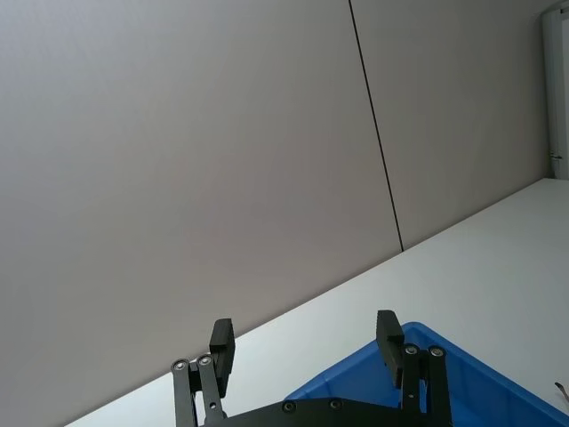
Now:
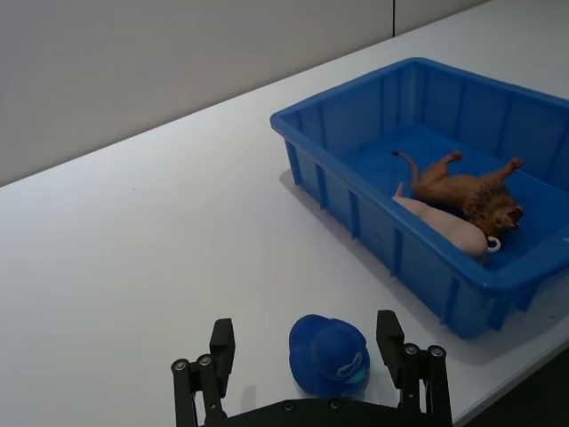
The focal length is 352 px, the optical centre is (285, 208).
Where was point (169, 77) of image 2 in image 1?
[200, 322]
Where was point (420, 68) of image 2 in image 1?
[419, 335]
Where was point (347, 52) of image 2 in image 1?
[361, 271]
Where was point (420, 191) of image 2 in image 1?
out of view
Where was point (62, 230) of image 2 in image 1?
out of view
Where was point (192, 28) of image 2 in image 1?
[220, 280]
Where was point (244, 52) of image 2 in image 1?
[266, 290]
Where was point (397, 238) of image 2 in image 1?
out of view
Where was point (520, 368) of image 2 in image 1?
out of view
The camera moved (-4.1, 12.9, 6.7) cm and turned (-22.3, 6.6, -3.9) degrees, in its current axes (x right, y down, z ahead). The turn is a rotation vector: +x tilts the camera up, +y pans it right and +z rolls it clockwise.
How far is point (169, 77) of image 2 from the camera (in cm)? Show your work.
Match in image 1: (200, 322)
Lens distortion: small
Corrected for the turn = (200, 322) rotated by (22.3, -6.6, 3.9) degrees = (157, 175)
Disparity in y = 175 - 77 = 98 px
Pixels from centre = 175 - 208 = -33 px
Depth = (focal length * move down - pixels from centre * move ahead) / disparity = (352 * 12.9 - (-33) * 6.7) / 98 = (4540.8 - (-221.1)) / 98 = 4761.9 / 98 = 48.6 cm
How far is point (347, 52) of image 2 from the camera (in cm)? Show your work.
Match in image 1: (361, 271)
Lens distortion: small
Corrected for the turn = (361, 271) rotated by (22.3, -6.6, 3.9) degrees = (320, 136)
Disparity in y = 136 - 52 = 84 px
Pixels from centre = 136 - 208 = -72 px
Depth = (focal length * move down - pixels from centre * move ahead) / disparity = (352 * 12.9 - (-72) * 6.7) / 84 = (4540.8 - (-482.4)) / 84 = 5023.2 / 84 = 59.8 cm
